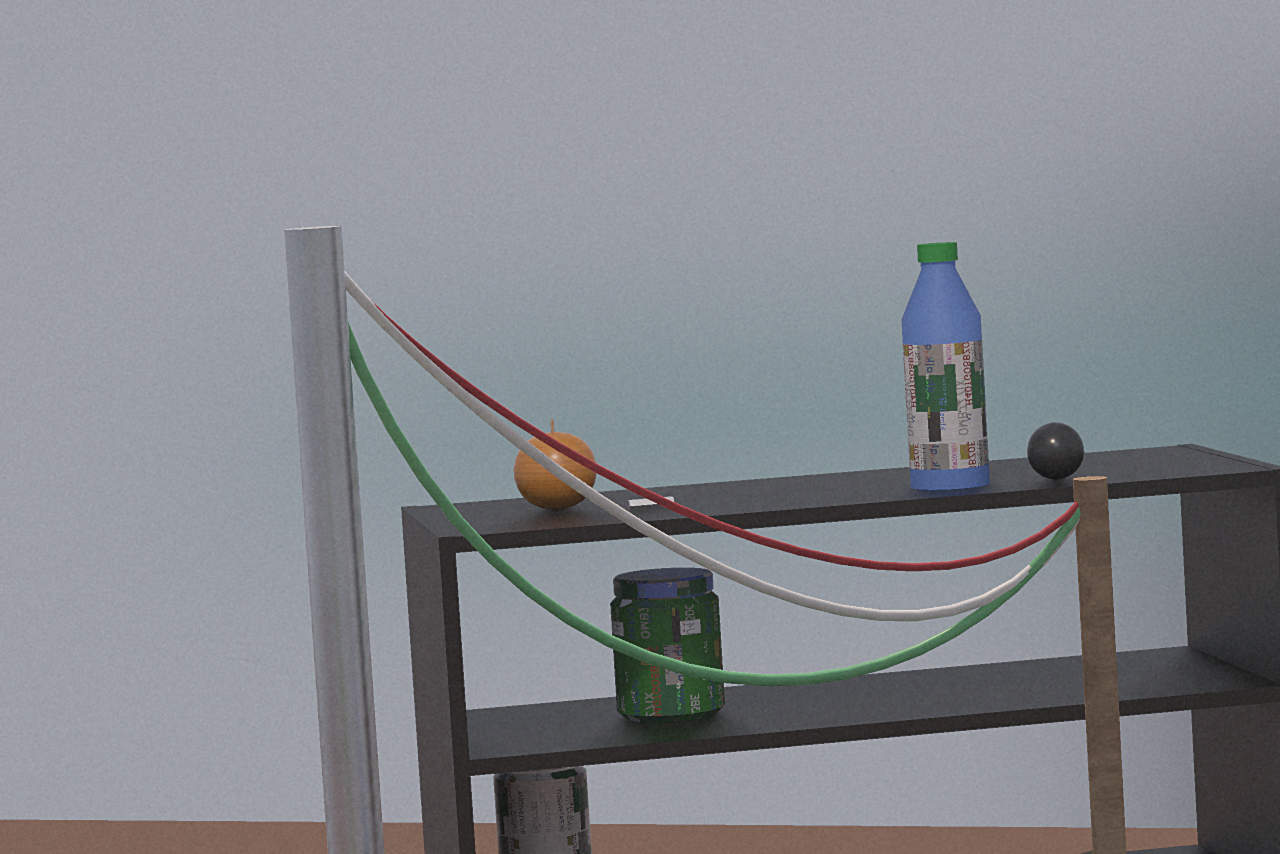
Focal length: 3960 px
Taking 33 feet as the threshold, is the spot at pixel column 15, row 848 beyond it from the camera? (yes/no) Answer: No.
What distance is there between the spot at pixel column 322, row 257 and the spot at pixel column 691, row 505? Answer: 5.3 feet.
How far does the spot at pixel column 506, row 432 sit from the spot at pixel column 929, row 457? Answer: 5.3 feet.
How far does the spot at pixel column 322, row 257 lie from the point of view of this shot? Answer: 4.3 feet.
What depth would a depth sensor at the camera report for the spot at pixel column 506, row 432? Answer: 4.5 feet.
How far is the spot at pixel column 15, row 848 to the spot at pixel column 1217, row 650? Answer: 11.4 feet.
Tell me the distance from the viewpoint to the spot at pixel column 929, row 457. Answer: 9.7 feet.
